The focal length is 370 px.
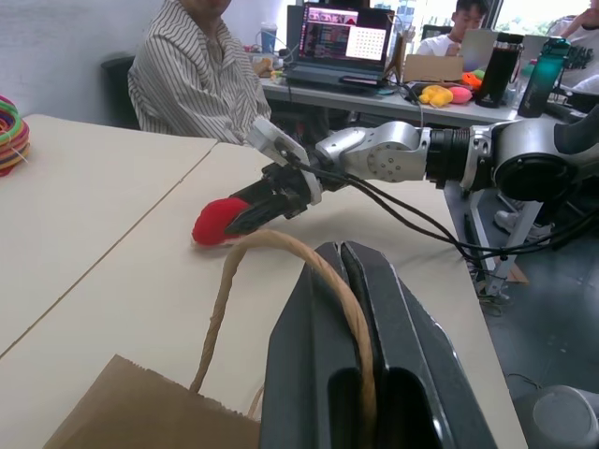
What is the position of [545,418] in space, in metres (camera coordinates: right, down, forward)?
(0.272, 0.210, 0.399)

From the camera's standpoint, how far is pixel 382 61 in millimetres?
1393

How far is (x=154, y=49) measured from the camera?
94.9cm

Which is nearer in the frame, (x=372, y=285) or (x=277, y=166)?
(x=372, y=285)

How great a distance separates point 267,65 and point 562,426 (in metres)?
1.355

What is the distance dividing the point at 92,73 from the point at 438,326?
1.183m

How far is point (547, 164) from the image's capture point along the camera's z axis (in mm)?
336

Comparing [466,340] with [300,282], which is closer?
[300,282]

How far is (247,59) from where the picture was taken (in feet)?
3.659

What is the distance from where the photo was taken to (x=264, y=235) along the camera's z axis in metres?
0.088

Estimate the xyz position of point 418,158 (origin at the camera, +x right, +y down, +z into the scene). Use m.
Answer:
(0.133, -0.073, 0.398)

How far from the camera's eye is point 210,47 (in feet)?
3.237

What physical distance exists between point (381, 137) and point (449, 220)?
0.175 metres

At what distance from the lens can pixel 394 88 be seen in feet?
4.422

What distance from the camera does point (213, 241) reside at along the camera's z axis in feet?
1.395

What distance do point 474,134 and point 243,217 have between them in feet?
0.860

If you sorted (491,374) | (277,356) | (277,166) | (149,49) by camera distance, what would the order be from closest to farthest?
(277,356) → (491,374) → (277,166) → (149,49)

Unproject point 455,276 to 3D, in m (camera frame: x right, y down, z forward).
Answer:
(0.178, 0.056, 0.411)

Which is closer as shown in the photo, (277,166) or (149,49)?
(277,166)

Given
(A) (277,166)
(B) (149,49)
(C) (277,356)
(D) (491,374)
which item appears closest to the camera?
(C) (277,356)

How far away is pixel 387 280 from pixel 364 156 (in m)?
0.359

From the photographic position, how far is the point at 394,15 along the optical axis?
1.343 metres

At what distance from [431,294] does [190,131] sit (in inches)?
32.13
